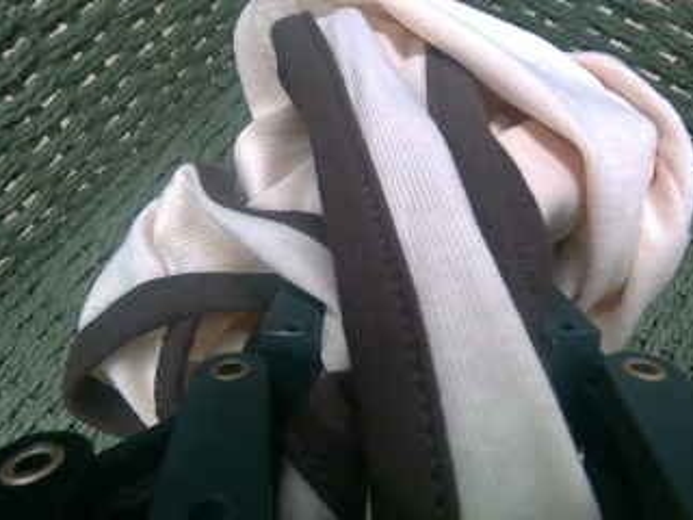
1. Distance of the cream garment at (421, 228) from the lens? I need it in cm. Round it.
7 cm
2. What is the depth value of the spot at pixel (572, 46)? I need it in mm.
193 mm
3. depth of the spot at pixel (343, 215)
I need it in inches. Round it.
3 in
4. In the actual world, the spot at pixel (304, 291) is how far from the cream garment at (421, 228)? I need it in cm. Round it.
3 cm
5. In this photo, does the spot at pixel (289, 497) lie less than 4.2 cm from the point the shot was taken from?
No
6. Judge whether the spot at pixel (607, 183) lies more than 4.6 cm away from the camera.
Yes
